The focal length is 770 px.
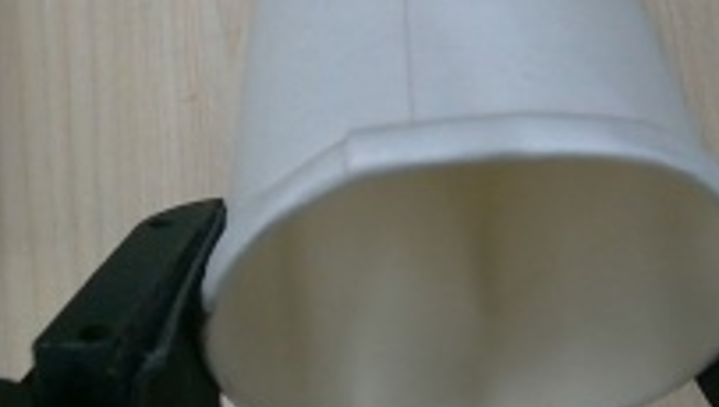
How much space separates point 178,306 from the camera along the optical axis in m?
0.07

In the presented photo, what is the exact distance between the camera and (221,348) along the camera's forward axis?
0.259ft

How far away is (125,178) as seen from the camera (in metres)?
0.22

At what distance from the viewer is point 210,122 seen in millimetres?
214

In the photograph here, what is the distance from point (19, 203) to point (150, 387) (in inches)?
6.93

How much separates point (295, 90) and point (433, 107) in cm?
1.4

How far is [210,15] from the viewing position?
21.8 centimetres

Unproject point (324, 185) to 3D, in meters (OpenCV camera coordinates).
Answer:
(-0.003, -0.001, 0.059)

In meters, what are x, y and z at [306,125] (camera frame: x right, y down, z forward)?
(-0.004, -0.006, 0.063)

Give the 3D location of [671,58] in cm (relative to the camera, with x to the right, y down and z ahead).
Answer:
(7.9, -3.7, 19.0)

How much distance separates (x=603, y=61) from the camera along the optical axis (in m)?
0.07

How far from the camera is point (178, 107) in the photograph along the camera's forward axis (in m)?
0.22

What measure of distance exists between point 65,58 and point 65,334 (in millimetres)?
179

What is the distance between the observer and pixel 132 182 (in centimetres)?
21.7

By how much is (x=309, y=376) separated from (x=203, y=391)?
0.01 meters

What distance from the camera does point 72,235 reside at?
22.0cm
